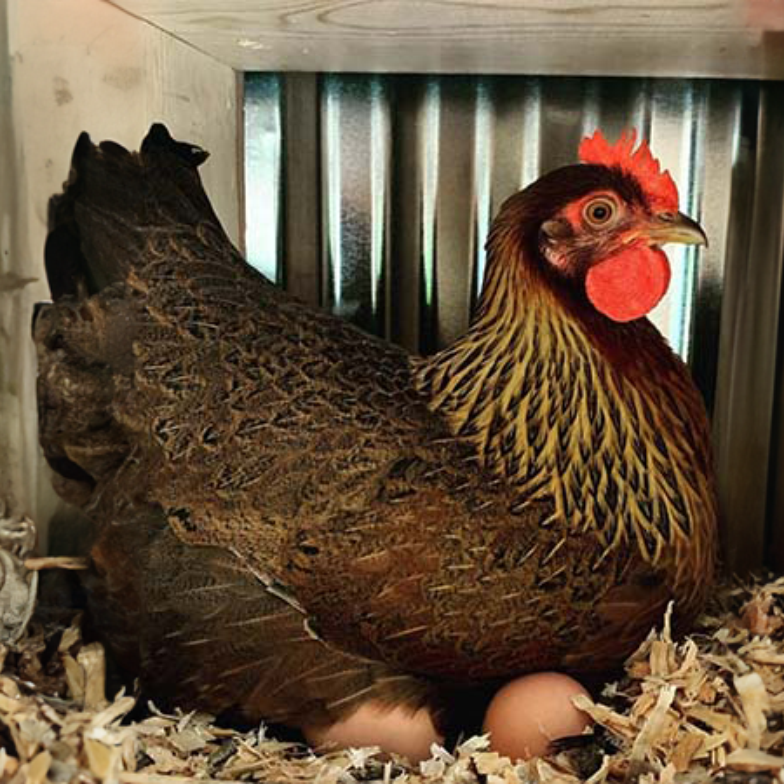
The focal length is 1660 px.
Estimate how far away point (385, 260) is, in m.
0.80
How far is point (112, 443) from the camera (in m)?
0.72
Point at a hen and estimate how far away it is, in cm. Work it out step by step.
Position in the image: (370, 450)
Edges: (40, 424), (709, 476)
Size in the image = √((709 − 40)² + (476 − 424)²) = 671 px
Actual size ≈ 28.2 cm
Depth = focal length × actual size / size in the image = 1660 × 28.2 / 671 = 69.8 cm
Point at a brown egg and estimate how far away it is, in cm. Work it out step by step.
Position in the image: (380, 732)
Edges: (305, 730), (441, 736)
Size in the image = √((441 − 305)² + (736 − 730)²) = 136 px
Actual size ≈ 5.7 cm
Depth = focal length × actual size / size in the image = 1660 × 5.7 / 136 = 69.6 cm
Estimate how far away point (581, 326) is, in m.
0.71
